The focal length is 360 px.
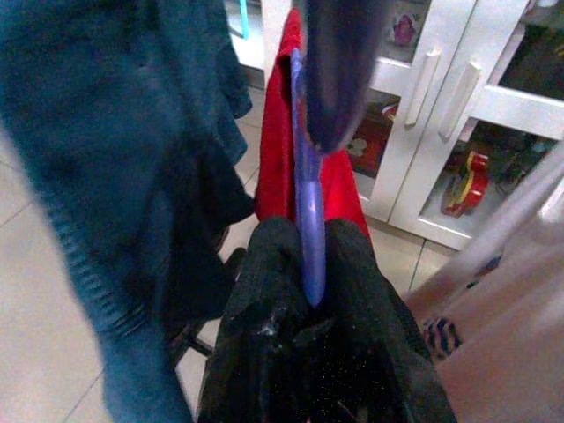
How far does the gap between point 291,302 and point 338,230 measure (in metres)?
0.025

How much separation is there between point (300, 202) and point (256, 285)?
20mm

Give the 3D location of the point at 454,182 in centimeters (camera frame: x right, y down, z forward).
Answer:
(41.9, -5.8, 86.1)

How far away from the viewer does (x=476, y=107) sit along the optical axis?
623mm

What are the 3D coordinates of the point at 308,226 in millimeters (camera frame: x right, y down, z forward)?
(6, 4, 73)

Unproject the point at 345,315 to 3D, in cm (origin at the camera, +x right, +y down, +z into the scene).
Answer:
(1.1, 2.0, 6.4)

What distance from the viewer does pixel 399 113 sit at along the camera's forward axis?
2.326 ft

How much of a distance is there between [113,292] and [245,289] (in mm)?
204

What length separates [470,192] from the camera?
0.845m

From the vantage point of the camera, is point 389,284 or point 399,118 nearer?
point 389,284

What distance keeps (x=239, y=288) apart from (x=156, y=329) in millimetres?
233

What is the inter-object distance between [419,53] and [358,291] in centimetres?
65.0

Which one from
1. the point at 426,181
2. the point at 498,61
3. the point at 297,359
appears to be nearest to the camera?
the point at 297,359

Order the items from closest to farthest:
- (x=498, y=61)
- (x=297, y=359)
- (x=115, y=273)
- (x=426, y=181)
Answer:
(x=297, y=359) → (x=115, y=273) → (x=498, y=61) → (x=426, y=181)

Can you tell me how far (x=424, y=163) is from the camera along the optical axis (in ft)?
2.510

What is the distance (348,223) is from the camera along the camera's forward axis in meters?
0.087

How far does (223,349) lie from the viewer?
6.1 cm

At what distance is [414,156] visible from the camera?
30.04 inches

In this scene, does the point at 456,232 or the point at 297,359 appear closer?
the point at 297,359

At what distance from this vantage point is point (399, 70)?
654 millimetres

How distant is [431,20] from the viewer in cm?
56.5
